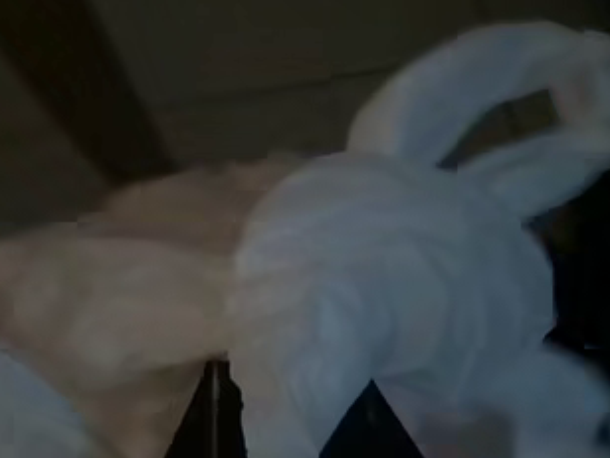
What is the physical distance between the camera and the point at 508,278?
11.3cm

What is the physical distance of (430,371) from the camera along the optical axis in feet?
0.33

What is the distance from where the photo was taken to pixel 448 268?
0.327ft

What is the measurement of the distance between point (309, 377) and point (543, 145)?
60 millimetres

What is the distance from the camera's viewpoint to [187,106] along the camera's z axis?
79.8cm

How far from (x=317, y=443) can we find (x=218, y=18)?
78.3 centimetres

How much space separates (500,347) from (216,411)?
0.171 ft

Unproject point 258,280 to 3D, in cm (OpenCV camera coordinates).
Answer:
(-0.5, 0.5, 8.4)

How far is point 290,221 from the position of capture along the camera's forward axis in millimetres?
90

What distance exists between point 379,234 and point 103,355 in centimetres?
4.3

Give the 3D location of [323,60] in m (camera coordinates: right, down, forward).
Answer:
(0.018, -0.172, 0.816)

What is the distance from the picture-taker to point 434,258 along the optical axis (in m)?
0.10

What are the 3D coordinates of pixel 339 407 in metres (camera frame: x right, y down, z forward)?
(0.003, 0.017, 0.077)

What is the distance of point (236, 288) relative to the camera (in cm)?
8.3

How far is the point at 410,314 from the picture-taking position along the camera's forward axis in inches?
3.65

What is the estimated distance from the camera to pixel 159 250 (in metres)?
0.11
